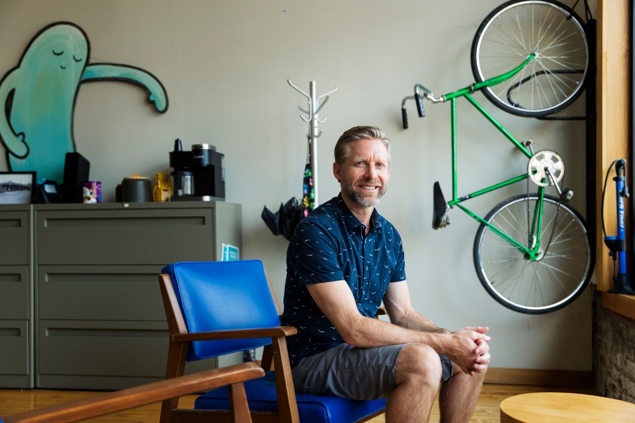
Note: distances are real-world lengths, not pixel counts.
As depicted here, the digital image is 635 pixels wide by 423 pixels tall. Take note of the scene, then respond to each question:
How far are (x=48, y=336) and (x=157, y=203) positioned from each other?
96 cm

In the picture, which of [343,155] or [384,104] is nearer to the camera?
[343,155]

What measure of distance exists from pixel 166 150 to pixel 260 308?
183 cm

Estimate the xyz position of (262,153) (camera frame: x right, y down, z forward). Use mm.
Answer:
(-330, -346, 3508)

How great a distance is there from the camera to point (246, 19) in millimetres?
3512

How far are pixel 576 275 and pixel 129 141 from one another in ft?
8.92

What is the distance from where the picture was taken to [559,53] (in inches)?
126

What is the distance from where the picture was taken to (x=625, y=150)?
2805 millimetres

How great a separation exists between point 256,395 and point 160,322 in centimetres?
158

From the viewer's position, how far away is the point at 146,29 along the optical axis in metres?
3.61

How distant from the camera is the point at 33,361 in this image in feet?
10.6

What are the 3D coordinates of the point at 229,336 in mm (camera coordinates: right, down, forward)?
(-255, 364, 1711)

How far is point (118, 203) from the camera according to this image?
10.4 feet

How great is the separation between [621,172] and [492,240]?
0.81 metres

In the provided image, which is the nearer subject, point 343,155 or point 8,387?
point 343,155

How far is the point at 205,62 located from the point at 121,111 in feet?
1.99

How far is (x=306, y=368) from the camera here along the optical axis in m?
1.73

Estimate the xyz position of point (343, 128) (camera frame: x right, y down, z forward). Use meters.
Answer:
(0.15, -0.48, 3.42)

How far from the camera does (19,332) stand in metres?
3.26

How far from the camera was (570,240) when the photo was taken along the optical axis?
321cm
